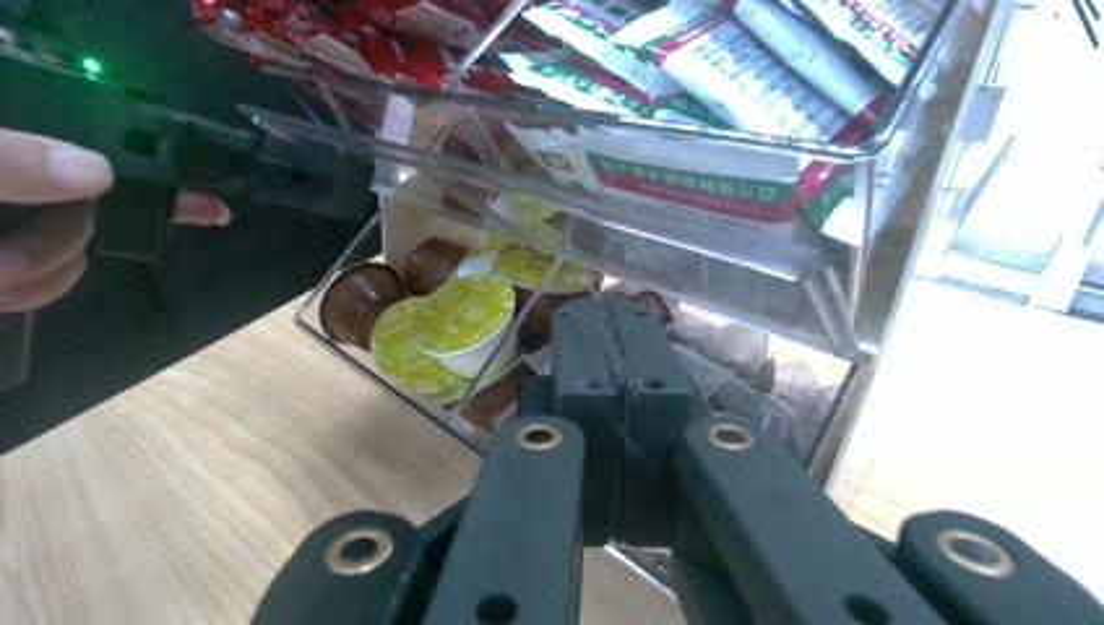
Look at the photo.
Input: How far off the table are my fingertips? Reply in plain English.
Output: The tool tip's height over the table is 17.4 centimeters.
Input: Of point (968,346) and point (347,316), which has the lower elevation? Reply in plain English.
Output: The one that's lower is point (968,346).
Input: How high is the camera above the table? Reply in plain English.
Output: The camera is 24.6 centimeters above the table.
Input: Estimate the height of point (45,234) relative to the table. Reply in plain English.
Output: Measured up from the table, point (45,234) is at 17.6 centimeters.
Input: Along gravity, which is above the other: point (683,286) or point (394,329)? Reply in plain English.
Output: Of point (683,286) and point (394,329), point (683,286) is higher.
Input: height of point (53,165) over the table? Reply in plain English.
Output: Measured up from the table, point (53,165) is at 20.0 centimeters.
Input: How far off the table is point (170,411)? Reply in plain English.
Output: Relative to the table, the height of point (170,411) is 0.0 centimeters.
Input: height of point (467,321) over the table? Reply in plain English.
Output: Point (467,321) is 9.4 centimeters above the table.
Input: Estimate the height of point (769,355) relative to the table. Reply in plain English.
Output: Relative to the table, the height of point (769,355) is 7.8 centimeters.
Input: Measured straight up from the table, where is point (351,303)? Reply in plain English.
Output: Point (351,303) is 8.2 centimeters above the table.
